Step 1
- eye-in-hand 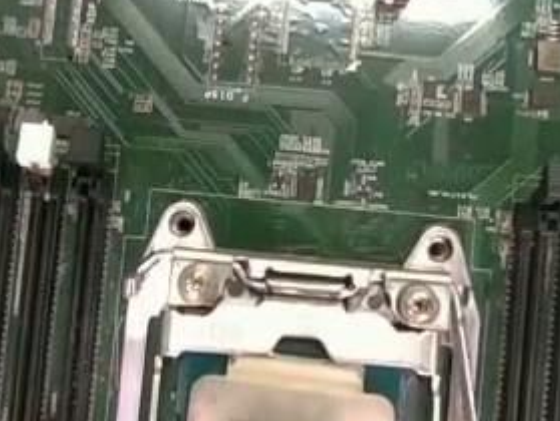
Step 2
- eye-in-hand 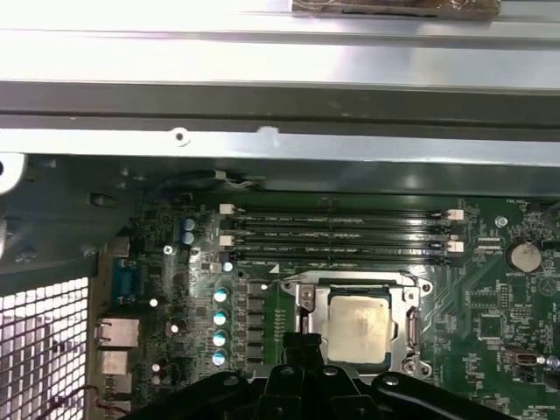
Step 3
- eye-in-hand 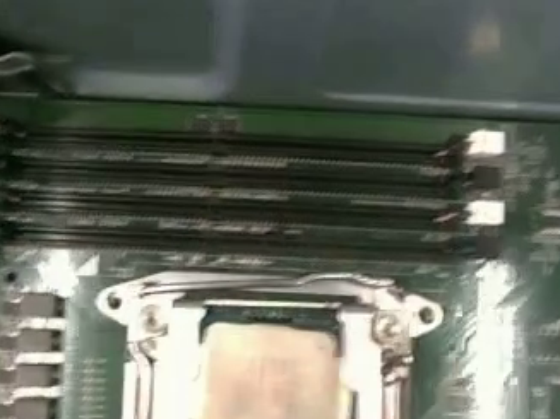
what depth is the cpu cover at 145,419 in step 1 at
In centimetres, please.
16.7cm

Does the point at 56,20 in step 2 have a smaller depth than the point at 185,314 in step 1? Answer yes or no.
No

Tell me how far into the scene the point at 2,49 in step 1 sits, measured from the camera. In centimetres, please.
17.3cm

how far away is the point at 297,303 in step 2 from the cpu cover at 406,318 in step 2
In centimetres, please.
7.3cm

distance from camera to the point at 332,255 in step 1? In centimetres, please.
17.3cm

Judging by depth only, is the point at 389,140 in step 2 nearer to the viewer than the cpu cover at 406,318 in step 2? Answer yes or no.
Yes

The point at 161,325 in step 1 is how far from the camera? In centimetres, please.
16.7cm

